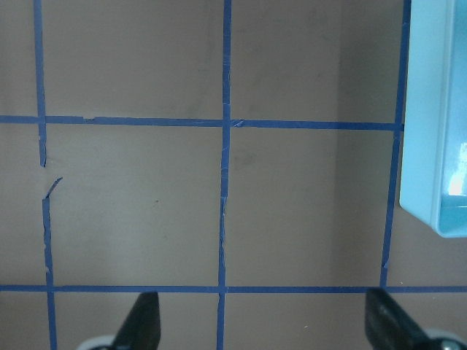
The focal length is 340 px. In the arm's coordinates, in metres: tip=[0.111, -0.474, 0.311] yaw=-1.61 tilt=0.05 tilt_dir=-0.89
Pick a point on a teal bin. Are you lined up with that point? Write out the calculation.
Teal bin: pixel (433, 181)
Going straight down, the gripper lands at: (235, 199)
Error right in the image ~ 0.233 m
Error up in the image ~ 0.025 m
Image right, in the arm's axes = (cos(yaw), sin(yaw)) = (cos(-1.61), sin(-1.61)) = (-0.039, -0.999)
Image up, in the arm's axes = (-sin(yaw), cos(yaw)) = (0.999, -0.039)
Move = error right * image right + error up * image up = 0.233 * (-0.039, -0.999) + 0.025 * (0.999, -0.039) = (0.016, -0.234) m
Target = tip + move = (0.111, -0.474) + (0.016, -0.234) = (0.127, -0.708) m
Length of the move = sqrt(0.016**2 + (-0.234)**2) = 0.235 m
Lined up (within 0.02 m)? 0.235 >= 0.02, so no
